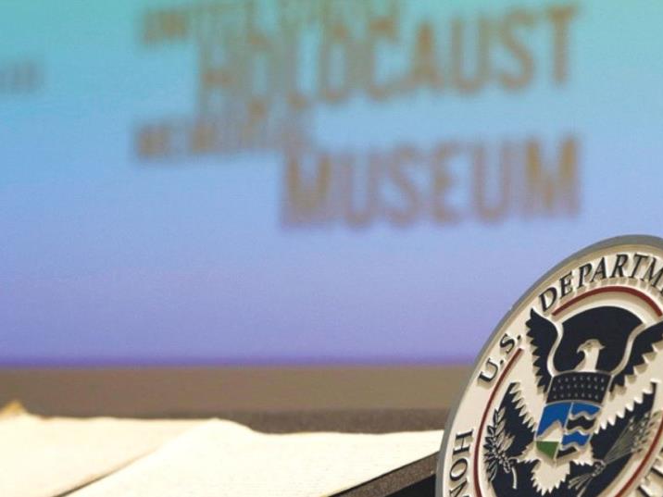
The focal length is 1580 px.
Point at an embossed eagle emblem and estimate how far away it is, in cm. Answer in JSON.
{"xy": [576, 405], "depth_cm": 116.8}
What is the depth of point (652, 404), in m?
1.123
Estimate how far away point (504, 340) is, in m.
1.288
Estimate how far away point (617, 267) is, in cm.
121.0
